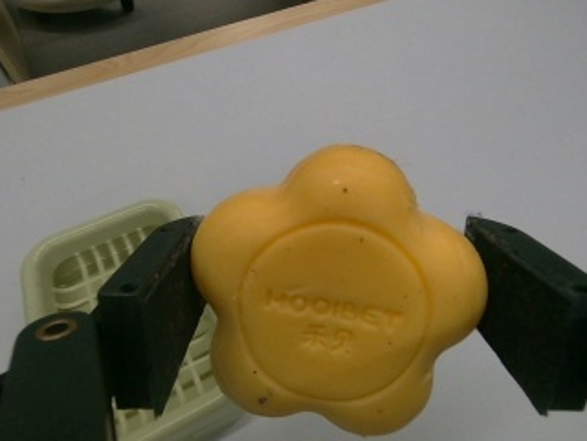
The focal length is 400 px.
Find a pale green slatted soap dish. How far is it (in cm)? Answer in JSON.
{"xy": [72, 261], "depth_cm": 21.7}
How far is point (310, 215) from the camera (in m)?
0.072
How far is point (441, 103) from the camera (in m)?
0.326
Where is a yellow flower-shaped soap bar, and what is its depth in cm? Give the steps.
Pixel: (342, 283)
Edge pixels: (228, 394), (420, 211)
Size in pixels = sqrt((420 - 228)^2 + (394 - 211)^2) = 265 px
True size: about 5.2 cm
Depth = focal length * true size / size in pixels = 400 * 5.2 / 265 = 7.8 cm
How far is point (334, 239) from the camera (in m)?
0.071
